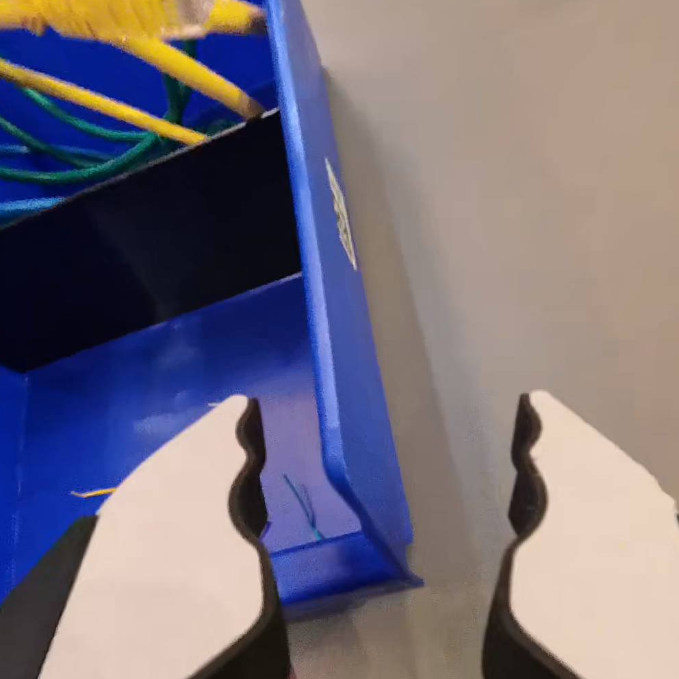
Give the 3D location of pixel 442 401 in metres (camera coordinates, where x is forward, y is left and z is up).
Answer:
(0.213, -0.041, -0.027)

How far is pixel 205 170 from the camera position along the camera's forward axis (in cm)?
21.4

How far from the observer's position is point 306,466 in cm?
21.7

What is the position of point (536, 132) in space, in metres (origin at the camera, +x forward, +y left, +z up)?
(0.257, -0.088, 0.086)

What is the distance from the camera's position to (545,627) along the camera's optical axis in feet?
0.206

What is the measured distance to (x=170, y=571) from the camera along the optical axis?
7.6 cm

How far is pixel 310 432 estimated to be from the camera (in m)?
0.224

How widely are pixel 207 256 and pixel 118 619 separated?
0.635ft

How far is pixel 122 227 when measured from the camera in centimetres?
23.1

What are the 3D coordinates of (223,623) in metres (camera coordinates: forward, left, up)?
(0.067, 0.015, -0.037)

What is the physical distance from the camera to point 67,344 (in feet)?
0.947

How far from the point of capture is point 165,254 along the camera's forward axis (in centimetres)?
24.5

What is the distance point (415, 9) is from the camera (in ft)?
1.062
